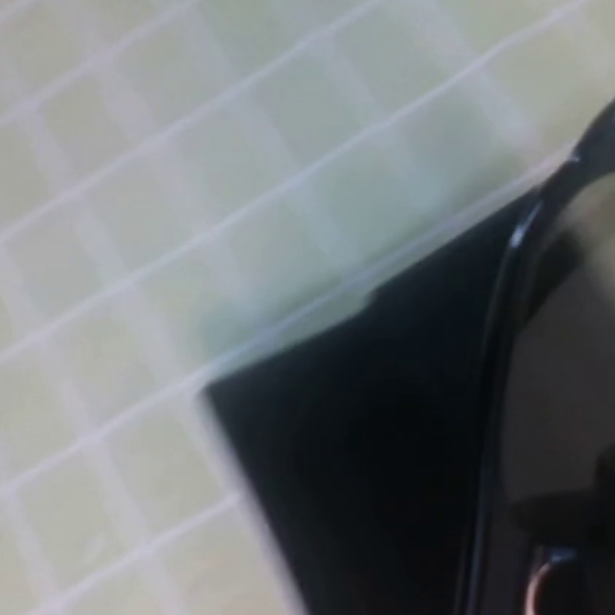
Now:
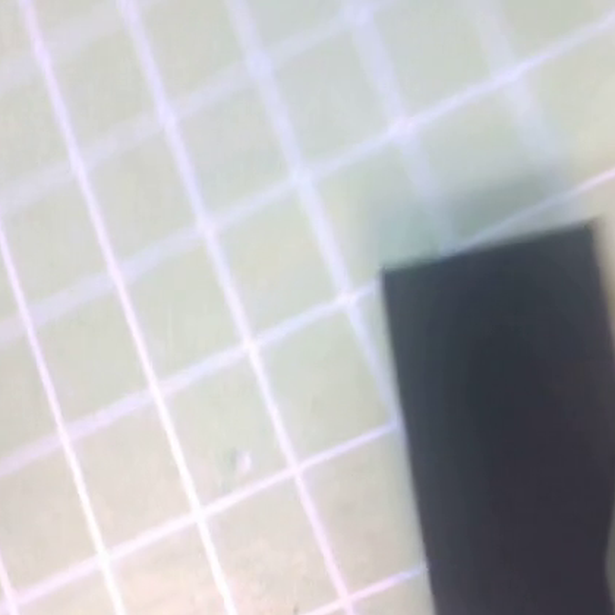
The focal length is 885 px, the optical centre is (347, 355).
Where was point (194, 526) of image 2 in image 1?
[49, 614]
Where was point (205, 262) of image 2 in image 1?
[49, 351]
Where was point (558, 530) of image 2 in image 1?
[379, 583]
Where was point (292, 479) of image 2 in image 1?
[145, 557]
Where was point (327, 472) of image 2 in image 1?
[177, 547]
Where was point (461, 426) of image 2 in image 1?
[283, 490]
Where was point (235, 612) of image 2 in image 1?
out of view
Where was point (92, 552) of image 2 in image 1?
out of view
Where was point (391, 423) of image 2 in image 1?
[236, 492]
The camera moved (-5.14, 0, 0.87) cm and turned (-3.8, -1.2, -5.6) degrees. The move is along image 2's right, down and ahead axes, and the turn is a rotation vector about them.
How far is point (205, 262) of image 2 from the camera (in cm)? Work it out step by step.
In image 1: (49, 351)
Lens distortion: small
Without the rotation = (49, 351) rotated by (3.8, 1.2, 5.6) degrees = (73, 264)
Shift in x = 73 − 205 = -132 px
Pixels from centre = 73 − 347 = -274 px
Depth = (focal length × move right − pixels from centre × move ahead) / shift = (885 × (-5.14) − (-274) × 0.87) / (-132) = (-4548.9 − (-238.38)) / (-132) = -4310.52 / (-132) = 32.7 cm
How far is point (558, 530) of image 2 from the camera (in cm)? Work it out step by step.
In image 1: (379, 583)
Lens distortion: small
Without the rotation = (379, 583) rotated by (3.8, 1.2, 5.6) degrees = (378, 524)
Shift in x = 378 − 558 = -180 px
Pixels from centre = 378 − 347 = 31 px
Depth = (focal length × move right − pixels from centre × move ahead) / shift = (885 × (-5.14) − 31 × 0.87) / (-180) = (-4548.9 − 26.97) / (-180) = -4575.87 / (-180) = 25.4 cm
